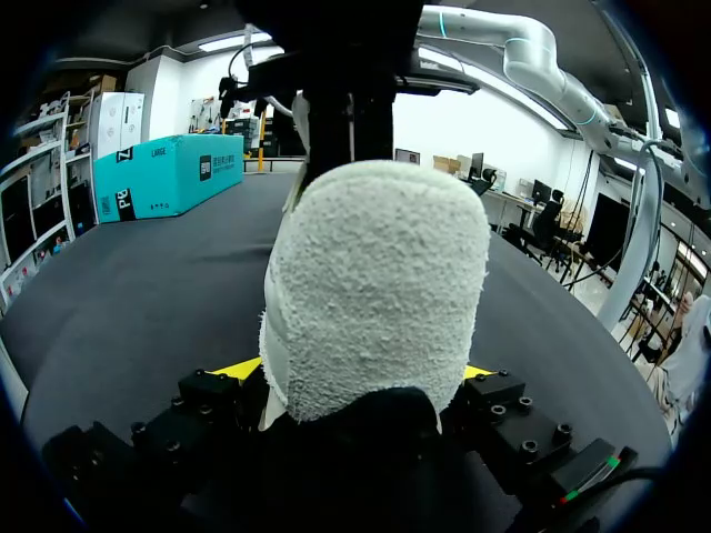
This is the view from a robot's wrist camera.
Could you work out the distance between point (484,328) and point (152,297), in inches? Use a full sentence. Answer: The real-world distance between point (484,328) and point (152,297) is approximately 12.0 inches.
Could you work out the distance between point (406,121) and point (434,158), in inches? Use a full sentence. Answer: The real-world distance between point (406,121) and point (434,158) is approximately 25.6 inches.
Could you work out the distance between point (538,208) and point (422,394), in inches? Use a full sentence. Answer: The real-world distance between point (538,208) and point (422,394) is approximately 168.0 inches.
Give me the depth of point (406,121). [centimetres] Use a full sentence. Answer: In camera coordinates, point (406,121) has a depth of 266.7 centimetres.
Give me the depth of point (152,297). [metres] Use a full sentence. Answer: The range from the camera to point (152,297) is 0.156 metres.
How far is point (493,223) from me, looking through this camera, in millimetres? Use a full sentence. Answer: Point (493,223) is at a depth of 3621 millimetres.
